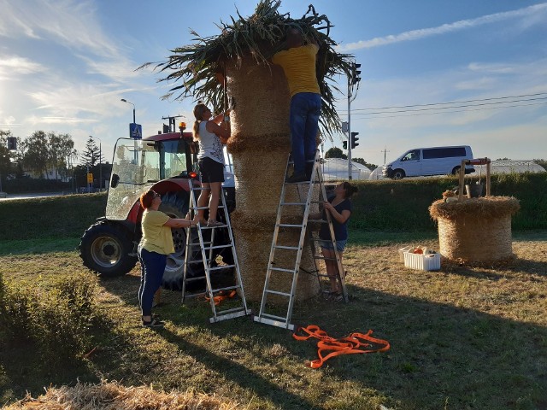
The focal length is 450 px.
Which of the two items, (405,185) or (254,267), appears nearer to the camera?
(254,267)

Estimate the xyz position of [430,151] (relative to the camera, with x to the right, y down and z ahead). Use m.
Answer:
(8.93, -3.04, 25.62)

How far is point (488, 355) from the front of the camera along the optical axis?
4.39 meters

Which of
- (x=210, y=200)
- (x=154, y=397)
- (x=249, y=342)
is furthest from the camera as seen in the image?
(x=210, y=200)

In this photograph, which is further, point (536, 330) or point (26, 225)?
point (26, 225)

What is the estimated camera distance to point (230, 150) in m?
6.39

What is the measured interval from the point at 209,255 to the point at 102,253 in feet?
11.0

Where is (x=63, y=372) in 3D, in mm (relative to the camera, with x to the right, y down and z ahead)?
(-2012, 1611, 4316)

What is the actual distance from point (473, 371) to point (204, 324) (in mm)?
3039

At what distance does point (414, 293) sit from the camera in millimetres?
6660

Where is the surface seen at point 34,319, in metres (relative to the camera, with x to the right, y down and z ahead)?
(-2.50, 1.19, 4.71)

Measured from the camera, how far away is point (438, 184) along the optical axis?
16484 mm

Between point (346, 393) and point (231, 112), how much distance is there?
423 cm

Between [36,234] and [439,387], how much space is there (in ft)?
53.7

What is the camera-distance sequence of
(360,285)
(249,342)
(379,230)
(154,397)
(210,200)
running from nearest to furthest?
(154,397) → (249,342) → (210,200) → (360,285) → (379,230)

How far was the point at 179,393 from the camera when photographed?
3.55 meters

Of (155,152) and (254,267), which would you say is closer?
(254,267)

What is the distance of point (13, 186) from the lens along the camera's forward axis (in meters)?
54.1

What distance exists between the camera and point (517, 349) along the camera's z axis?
176 inches

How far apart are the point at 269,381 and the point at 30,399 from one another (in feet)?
6.22

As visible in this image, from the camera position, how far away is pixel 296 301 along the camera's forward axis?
6191 mm

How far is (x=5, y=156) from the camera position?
62.4m

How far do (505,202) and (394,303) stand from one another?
343 cm
